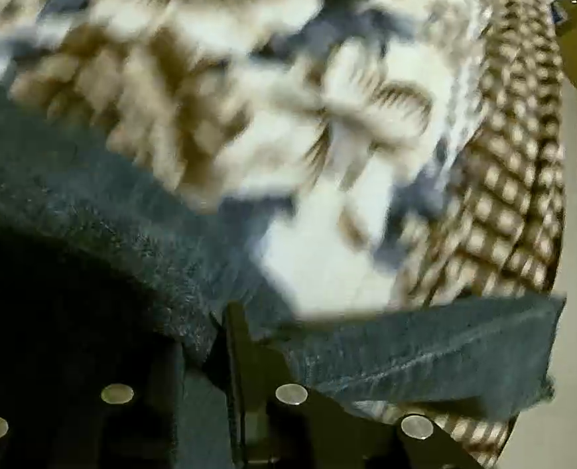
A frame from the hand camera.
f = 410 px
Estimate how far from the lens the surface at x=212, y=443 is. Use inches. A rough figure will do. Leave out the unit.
5

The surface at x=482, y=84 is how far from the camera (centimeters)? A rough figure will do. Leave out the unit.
18

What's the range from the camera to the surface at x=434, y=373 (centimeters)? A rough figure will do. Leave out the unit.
14

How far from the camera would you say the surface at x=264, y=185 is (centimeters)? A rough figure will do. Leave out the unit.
14

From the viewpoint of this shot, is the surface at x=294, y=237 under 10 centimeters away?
no

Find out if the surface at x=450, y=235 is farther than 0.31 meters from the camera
no

